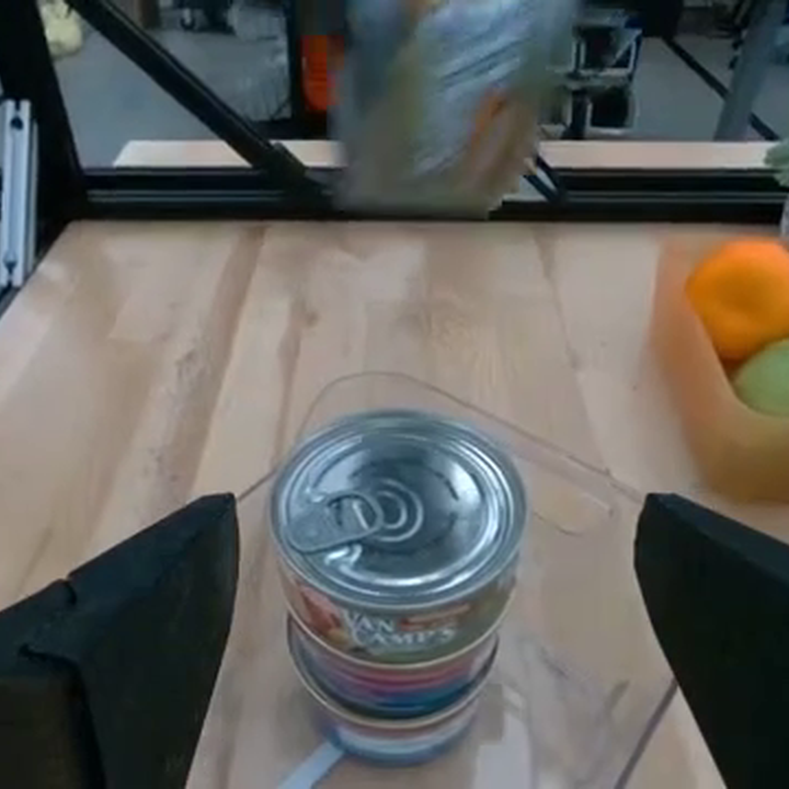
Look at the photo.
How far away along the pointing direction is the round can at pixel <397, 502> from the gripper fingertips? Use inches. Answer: 4.0 in
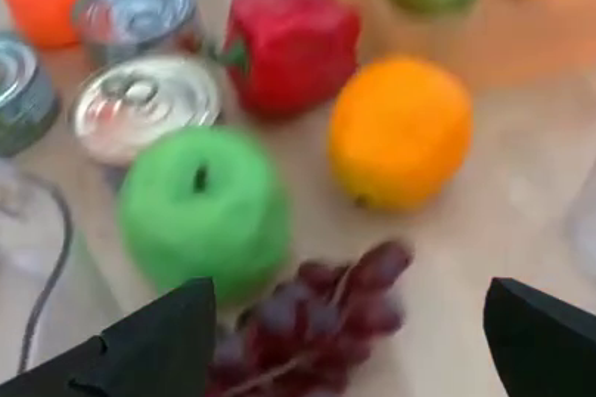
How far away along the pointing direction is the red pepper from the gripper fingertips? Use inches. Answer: 7.4 in
